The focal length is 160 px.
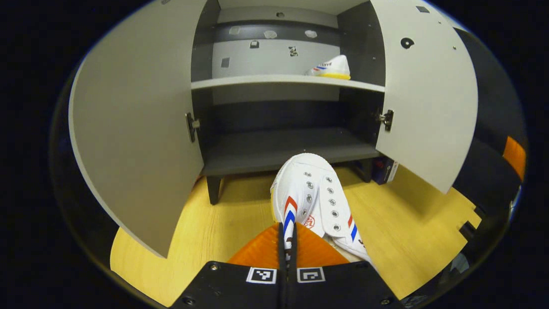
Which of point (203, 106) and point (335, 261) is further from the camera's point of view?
point (203, 106)

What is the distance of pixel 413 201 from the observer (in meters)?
0.316

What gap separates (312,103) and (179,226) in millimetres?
605

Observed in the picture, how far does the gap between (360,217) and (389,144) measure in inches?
8.79

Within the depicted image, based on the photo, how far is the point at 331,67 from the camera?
0.309m

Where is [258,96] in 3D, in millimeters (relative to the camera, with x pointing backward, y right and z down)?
(-522, -59, -230)

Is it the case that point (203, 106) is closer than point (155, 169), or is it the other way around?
point (155, 169)

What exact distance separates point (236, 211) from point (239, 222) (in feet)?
0.117

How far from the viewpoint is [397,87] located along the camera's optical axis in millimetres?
268

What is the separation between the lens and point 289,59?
18.57 inches

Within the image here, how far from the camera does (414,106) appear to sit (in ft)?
0.762

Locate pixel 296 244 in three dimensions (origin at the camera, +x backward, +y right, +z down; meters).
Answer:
(-0.096, 0.014, 0.072)

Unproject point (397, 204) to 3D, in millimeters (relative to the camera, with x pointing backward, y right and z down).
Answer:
(-320, 332, 155)

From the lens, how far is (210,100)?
17.92 inches

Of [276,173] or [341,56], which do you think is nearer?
[341,56]

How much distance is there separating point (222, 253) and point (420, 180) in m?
0.655

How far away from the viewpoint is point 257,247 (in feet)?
0.311

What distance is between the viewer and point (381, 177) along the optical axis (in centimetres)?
39.9

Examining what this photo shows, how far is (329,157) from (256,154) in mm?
170

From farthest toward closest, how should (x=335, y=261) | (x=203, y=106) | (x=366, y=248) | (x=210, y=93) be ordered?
(x=210, y=93), (x=203, y=106), (x=366, y=248), (x=335, y=261)

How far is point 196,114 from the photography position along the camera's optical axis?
0.306 metres

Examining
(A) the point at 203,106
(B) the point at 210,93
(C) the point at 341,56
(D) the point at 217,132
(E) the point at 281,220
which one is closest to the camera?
(E) the point at 281,220

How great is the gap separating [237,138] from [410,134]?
48.6cm
